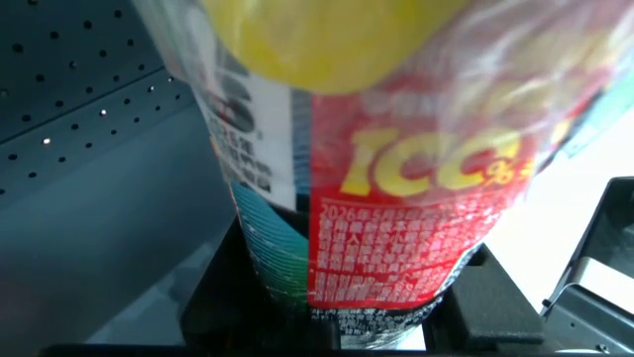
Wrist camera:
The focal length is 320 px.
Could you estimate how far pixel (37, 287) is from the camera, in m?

0.234 m

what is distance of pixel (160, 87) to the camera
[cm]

33.3 cm

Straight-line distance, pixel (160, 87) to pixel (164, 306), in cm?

21.8 cm

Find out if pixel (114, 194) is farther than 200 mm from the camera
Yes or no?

Yes

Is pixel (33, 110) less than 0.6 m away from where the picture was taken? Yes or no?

Yes

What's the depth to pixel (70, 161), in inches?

11.7 in

